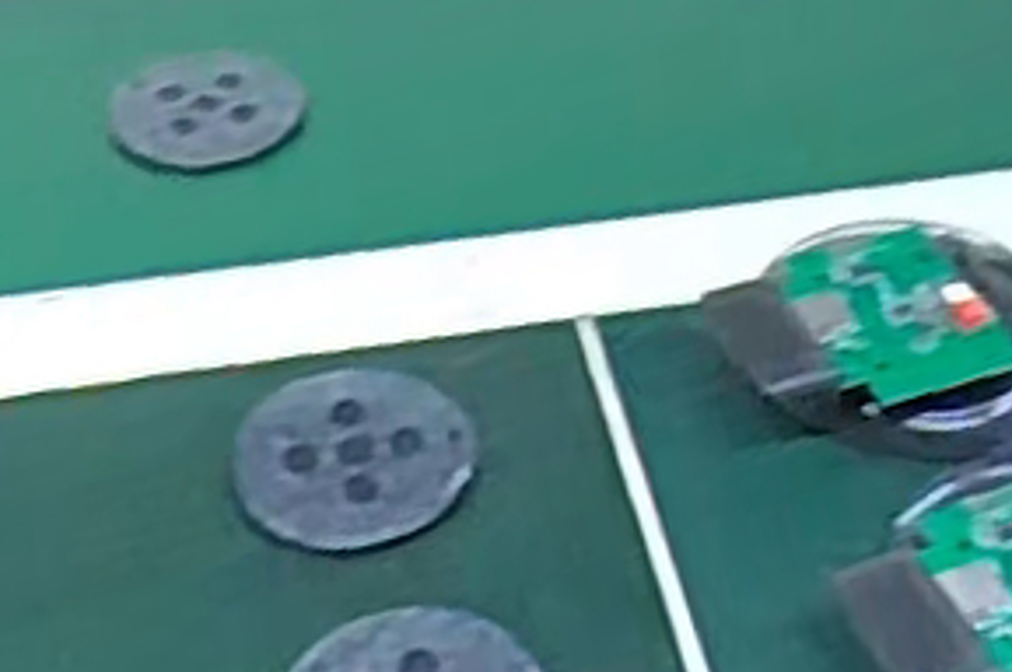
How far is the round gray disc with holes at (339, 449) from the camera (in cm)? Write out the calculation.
Edges: (229, 462), (478, 462)
Actual span ≈ 6.6 cm
Span in the image = 478 - 229 = 249 px
Focal length ≈ 1950 px
Depth = focal length × actual span / span in the image = 1950 × 6.6 / 249 = 51.7 cm
